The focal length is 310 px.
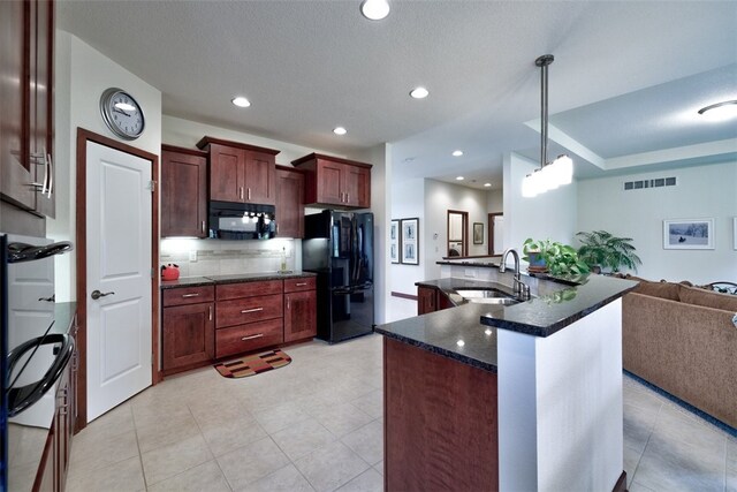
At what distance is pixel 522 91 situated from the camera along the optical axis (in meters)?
2.85

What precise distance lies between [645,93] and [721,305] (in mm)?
2332

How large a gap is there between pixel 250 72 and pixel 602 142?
5.42m

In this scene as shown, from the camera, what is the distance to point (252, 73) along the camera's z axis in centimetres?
252

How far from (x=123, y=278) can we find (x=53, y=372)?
2219 millimetres

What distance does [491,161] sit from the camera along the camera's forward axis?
18.1ft

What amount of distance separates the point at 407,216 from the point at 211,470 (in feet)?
20.5

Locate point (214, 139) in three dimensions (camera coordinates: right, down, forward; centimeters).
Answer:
(-167, -115, 334)

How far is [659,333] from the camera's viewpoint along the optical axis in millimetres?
2615

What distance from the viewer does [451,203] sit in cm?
769

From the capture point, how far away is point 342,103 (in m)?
3.08

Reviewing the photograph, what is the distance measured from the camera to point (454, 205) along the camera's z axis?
777 cm

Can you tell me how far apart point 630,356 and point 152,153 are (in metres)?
4.82

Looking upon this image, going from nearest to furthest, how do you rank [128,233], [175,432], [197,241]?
[175,432] < [128,233] < [197,241]

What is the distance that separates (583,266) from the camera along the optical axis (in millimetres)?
2387

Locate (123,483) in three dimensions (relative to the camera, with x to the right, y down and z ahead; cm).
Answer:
(-132, 128, 166)

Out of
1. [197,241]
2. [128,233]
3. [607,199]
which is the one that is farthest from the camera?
[607,199]

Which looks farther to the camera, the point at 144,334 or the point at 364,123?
the point at 364,123

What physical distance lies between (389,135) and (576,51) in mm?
2188

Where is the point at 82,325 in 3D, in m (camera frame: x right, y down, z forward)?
(-2.03, 0.56, 2.17)

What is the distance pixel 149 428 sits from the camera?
2.15m

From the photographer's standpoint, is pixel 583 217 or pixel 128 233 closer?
pixel 128 233

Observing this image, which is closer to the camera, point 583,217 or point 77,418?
point 77,418
